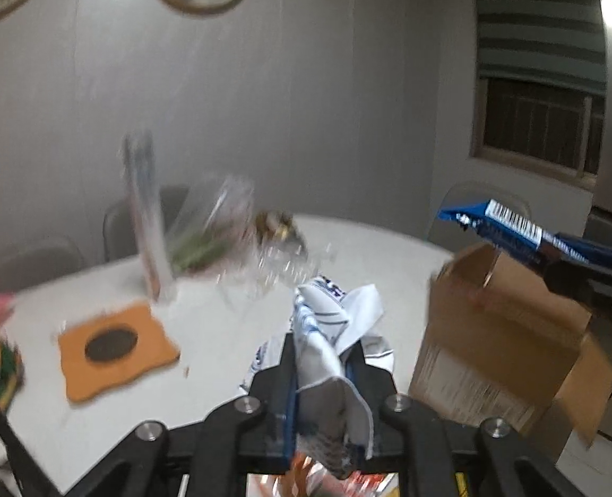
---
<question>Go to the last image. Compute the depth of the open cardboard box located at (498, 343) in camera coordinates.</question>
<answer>About 229 millimetres.</answer>
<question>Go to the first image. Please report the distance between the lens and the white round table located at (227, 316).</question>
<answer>About 518 millimetres.</answer>
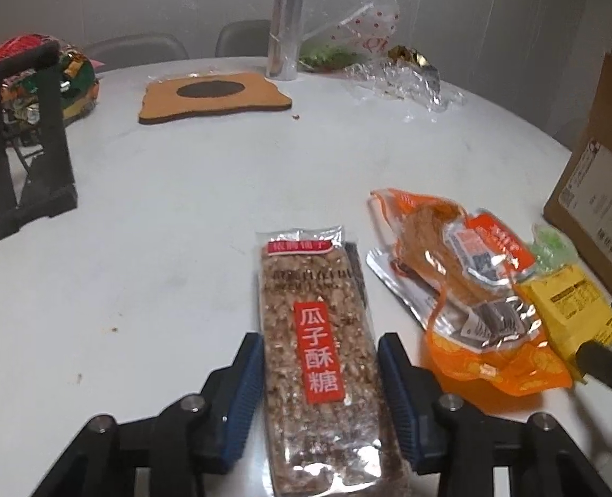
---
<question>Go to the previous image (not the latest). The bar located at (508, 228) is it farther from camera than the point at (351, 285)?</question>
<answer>No.</answer>
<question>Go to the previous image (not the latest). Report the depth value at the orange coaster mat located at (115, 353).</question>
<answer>About 408 millimetres.</answer>
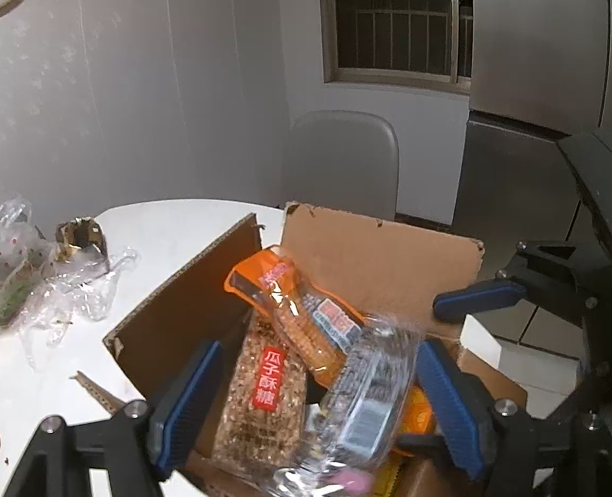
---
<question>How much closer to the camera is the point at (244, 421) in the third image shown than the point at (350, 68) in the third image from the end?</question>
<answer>1239 millimetres.</answer>
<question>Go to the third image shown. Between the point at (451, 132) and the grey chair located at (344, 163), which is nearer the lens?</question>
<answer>The grey chair located at (344, 163).</answer>
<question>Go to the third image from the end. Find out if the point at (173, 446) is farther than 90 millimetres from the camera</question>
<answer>No.</answer>
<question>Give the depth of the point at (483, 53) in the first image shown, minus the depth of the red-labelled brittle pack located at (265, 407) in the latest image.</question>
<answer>1365 millimetres.</answer>
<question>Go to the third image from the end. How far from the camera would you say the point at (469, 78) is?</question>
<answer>About 1652 millimetres.</answer>
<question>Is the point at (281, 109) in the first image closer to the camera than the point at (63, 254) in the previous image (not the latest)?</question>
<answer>No.</answer>
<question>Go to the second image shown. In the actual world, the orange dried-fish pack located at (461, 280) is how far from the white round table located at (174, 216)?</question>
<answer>About 182 millimetres.</answer>
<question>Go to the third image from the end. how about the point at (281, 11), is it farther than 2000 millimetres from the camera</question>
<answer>No.</answer>
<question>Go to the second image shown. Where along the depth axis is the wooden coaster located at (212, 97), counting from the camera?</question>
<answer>About 368 millimetres.</answer>
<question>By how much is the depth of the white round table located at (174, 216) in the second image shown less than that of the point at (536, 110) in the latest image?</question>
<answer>505 millimetres.</answer>
